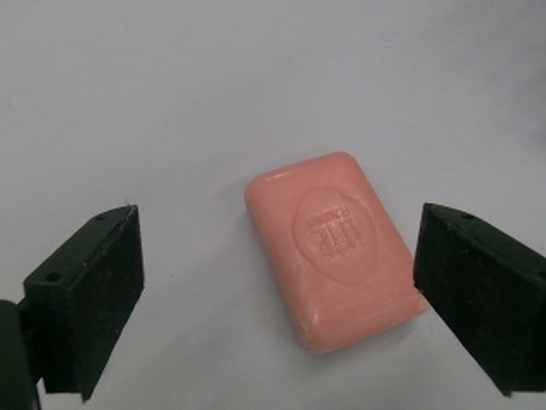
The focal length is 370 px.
Camera-to-pink soap bar range? (Unit: cm) Reply in plain English. Approximately 14.4 centimeters.
Give me a length estimate for the pink soap bar. (Unit: cm) Reply in plain English. 7.5 centimeters, roughly.
how wide the pink soap bar is? (Unit: cm) Reply in plain English. Somewhere near 5.2 centimeters.
